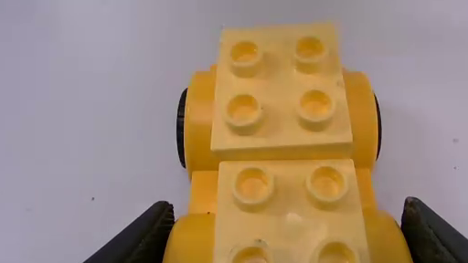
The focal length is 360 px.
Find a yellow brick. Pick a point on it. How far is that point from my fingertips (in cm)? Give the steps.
Where the fingertips would meet: pixel (287, 221), depth ≈ 9.5 cm
Yellow brick: pixel (290, 243), depth ≈ 7.0 cm
Ahead = object depth - fingertip depth = 7.0 - 9.5 = -2.5 cm
Right of the fingertips ≈ 0.0 cm
Down from the fingertips ≈ -0.5 cm
Distance = sqrt(ahead^2 + right^2 + down^2) = sqrt((-2.5)^2 + 0.0^2 + (-0.5)^2) = 2.5 cm
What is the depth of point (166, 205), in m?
0.089
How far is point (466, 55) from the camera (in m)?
0.164
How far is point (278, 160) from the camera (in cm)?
8.1
